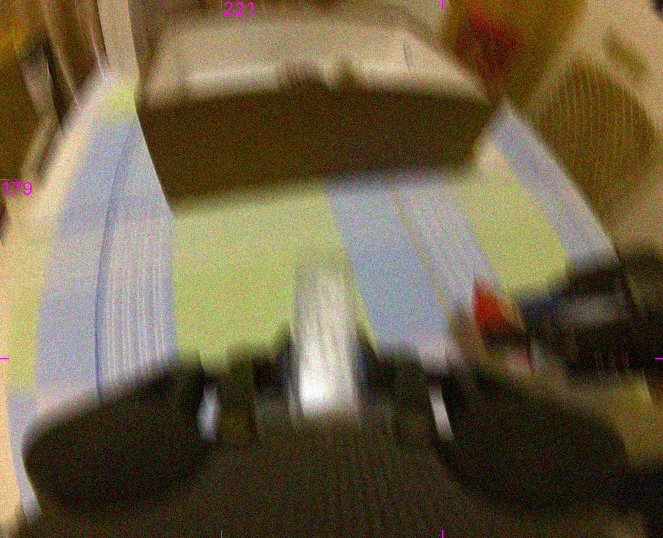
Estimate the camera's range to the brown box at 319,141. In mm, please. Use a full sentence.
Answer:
From the lens, the brown box at 319,141 is about 248 mm away.
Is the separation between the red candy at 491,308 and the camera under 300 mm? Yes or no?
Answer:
Yes
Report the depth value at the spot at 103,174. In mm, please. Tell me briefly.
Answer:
The depth of the spot at 103,174 is 273 mm.
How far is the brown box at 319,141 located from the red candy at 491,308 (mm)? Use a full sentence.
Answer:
Measured in 3D, the distance from the brown box at 319,141 to the red candy at 491,308 is 188 mm.
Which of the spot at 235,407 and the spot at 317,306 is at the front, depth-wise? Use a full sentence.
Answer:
Comparing how far the spot at 235,407 and the spot at 317,306 are from the camera, the nearer is the spot at 235,407.
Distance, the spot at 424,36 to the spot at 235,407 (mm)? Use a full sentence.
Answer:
Going straight from the spot at 424,36 to the spot at 235,407 covers 466 mm.
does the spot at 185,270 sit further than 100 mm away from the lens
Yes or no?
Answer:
Yes
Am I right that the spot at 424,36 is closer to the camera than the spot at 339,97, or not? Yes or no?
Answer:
No
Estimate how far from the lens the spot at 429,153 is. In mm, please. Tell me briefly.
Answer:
The depth of the spot at 429,153 is 299 mm.
